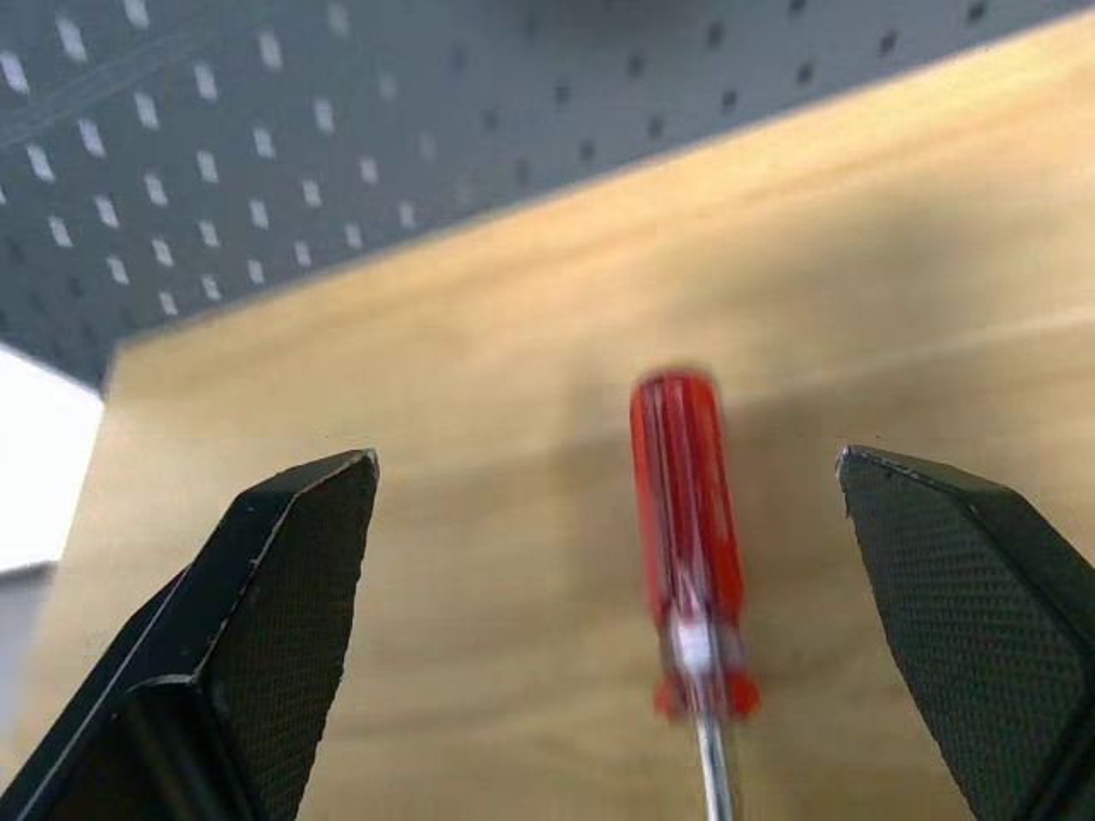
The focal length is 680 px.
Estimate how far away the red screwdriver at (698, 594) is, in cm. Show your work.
True span ≈ 2.2 cm
Edge pixels: (649, 599), (741, 591)
Span in the image = √((741 − 649)² + (599 − 591)²) = 92 px
Depth = focal length × true span ÷ span in the image = 680 × 2.2 ÷ 92 = 16.3 cm
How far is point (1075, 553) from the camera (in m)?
0.067
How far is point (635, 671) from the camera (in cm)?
17.1
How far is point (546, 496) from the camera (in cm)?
20.1
